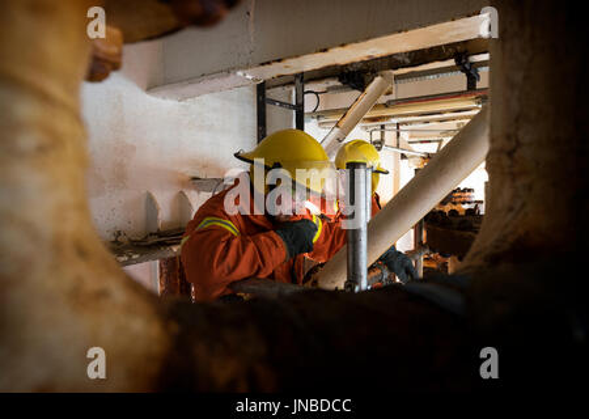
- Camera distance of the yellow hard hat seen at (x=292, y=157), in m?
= 1.61
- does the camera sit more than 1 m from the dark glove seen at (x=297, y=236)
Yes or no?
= yes
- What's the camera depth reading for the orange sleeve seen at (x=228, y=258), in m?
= 1.45
